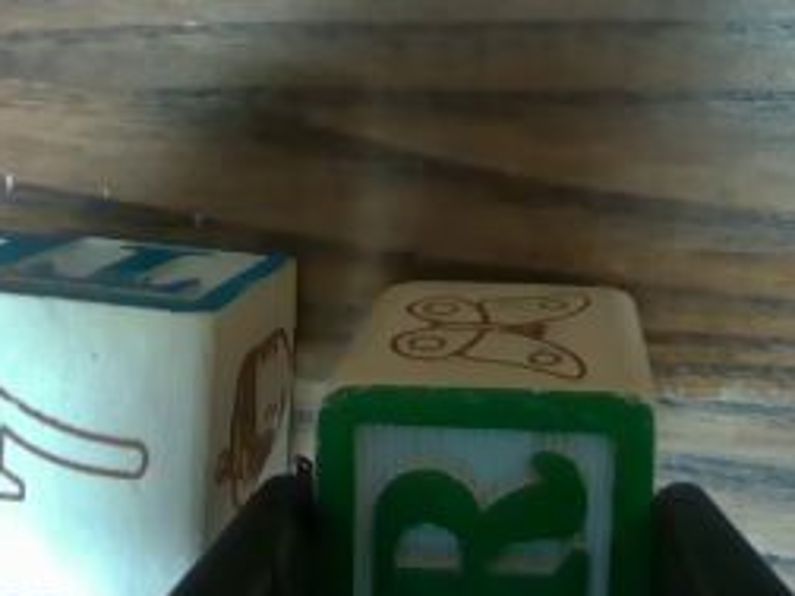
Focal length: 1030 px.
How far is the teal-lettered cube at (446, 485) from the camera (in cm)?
8.4
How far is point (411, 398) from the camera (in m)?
0.084
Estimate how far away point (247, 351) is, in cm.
10.6
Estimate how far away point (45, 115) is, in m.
0.124
